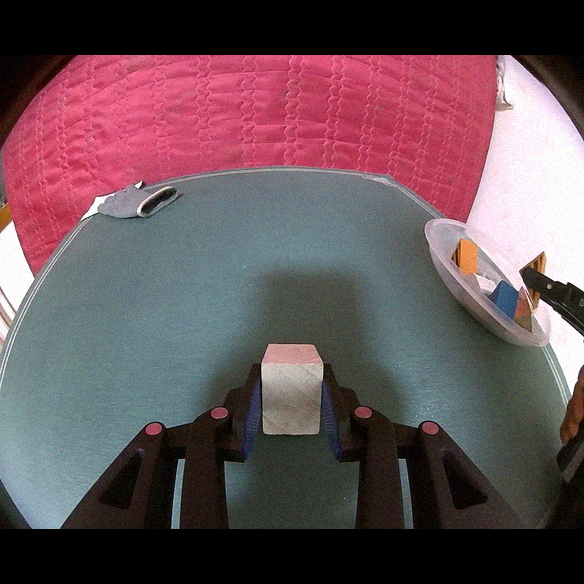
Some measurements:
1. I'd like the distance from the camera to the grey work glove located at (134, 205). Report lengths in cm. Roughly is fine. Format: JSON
{"result_cm": 27}
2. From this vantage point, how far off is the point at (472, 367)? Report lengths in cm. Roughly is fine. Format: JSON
{"result_cm": 14}
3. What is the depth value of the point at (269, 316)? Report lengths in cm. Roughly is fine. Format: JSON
{"result_cm": 17}
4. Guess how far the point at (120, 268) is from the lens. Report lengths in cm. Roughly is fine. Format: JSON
{"result_cm": 19}
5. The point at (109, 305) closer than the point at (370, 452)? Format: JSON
{"result": false}
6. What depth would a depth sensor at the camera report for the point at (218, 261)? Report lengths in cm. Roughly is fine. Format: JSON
{"result_cm": 20}
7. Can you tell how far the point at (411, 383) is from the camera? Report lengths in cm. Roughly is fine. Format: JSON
{"result_cm": 14}
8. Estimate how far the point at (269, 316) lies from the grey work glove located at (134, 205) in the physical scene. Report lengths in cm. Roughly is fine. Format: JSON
{"result_cm": 31}
